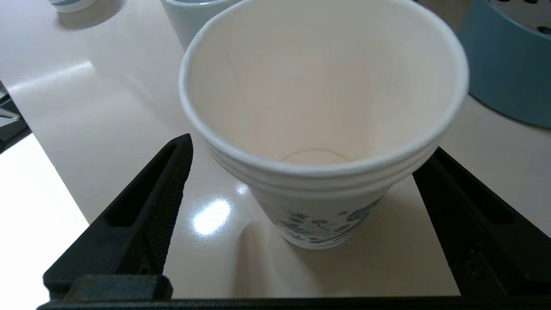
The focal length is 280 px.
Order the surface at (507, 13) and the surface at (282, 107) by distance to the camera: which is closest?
surface at (282, 107)
